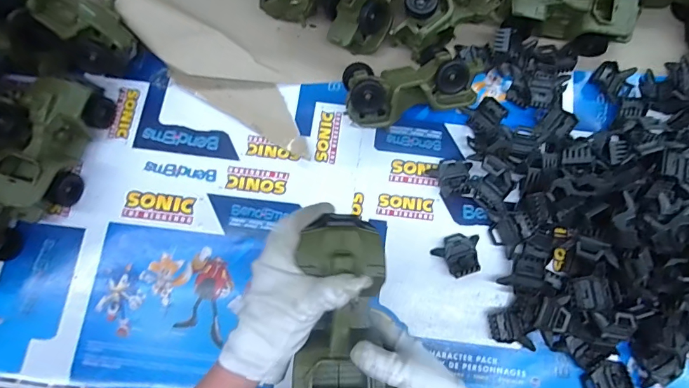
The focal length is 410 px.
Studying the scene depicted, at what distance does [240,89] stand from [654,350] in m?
0.642

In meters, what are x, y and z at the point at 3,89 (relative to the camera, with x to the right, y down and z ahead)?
(-0.475, -0.147, 0.614)

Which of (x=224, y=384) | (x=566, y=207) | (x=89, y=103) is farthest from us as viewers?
(x=89, y=103)

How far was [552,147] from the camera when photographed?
53.2cm

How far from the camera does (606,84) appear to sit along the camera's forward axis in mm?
576

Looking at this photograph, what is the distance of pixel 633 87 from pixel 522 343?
40.8 cm

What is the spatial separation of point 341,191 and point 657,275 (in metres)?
0.407

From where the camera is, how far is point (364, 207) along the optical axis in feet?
1.862

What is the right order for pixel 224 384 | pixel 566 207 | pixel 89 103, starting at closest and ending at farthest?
1. pixel 224 384
2. pixel 566 207
3. pixel 89 103

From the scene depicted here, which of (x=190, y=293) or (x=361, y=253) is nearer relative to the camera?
(x=361, y=253)

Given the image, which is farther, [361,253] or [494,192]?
[494,192]

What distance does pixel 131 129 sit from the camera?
0.613 metres

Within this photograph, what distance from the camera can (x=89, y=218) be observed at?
1.919ft

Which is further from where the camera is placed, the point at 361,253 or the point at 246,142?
the point at 246,142

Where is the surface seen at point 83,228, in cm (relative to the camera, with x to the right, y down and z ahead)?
(-35.0, 4.7, 58.5)

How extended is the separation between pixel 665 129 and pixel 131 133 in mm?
752

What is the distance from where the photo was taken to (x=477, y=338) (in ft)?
1.713

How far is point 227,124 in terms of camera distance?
60.6cm

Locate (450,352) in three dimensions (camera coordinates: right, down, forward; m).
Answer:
(0.138, 0.204, 0.518)

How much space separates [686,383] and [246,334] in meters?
0.550

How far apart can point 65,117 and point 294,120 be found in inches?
11.26

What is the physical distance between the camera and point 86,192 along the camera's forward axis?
591mm

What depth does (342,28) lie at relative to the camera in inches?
22.52
